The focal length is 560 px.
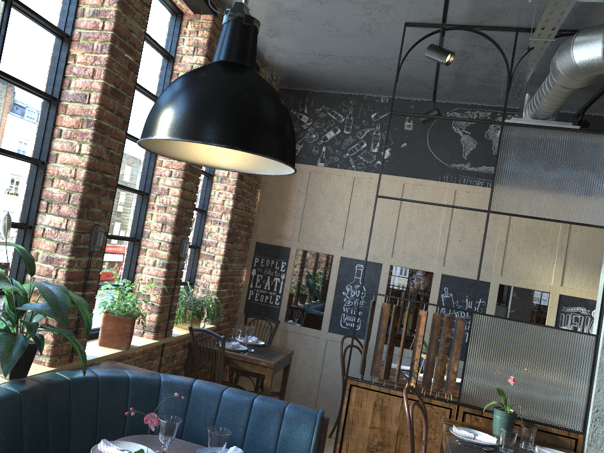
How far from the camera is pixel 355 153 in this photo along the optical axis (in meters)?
5.83

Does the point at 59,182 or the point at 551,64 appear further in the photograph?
the point at 551,64

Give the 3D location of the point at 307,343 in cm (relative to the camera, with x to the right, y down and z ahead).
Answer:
(5, 118, 575)

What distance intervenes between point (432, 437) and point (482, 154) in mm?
2874

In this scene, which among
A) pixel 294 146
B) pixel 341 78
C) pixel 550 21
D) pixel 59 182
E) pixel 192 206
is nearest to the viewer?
pixel 294 146

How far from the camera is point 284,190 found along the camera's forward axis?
5.92m

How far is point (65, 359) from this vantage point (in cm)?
286

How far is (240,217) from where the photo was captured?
5.45 metres

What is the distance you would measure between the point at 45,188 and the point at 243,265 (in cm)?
311

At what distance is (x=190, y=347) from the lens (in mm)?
4580

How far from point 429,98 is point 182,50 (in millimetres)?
2684

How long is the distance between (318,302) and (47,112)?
140 inches

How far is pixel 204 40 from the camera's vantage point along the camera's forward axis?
4036 millimetres

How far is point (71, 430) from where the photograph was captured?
8.50 ft

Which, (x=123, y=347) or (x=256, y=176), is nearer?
(x=123, y=347)

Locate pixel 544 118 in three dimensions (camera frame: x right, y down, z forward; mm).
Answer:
(1826, -822, 4505)

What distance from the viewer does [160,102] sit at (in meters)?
1.68

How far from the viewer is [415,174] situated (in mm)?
5703

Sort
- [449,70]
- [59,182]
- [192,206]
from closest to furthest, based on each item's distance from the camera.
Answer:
[59,182] → [192,206] → [449,70]

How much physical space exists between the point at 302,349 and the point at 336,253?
1.03 metres

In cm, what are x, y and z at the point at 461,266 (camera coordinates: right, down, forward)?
(150, 38, 554)

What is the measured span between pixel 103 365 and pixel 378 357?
5.94 feet

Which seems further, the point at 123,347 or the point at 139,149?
the point at 139,149
